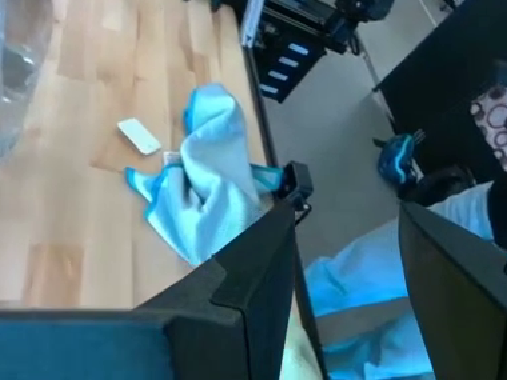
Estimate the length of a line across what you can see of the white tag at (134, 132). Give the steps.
Actual size ≈ 5.3 cm
Endpoints: (122, 120), (153, 151)
Size in pixels = √((153 − 122)² + (151 − 120)²) = 44 px
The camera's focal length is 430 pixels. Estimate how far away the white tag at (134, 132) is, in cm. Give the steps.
Depth = focal length × actual size / size in pixels = 430 × 5.3 / 44 = 51.8 cm
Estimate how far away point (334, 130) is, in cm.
255.9
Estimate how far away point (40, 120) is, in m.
0.45
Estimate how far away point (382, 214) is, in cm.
232.0
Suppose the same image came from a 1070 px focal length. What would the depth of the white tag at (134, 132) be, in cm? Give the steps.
Depth = focal length × actual size / size in pixels = 1070 × 5.3 / 44 = 128.9 cm
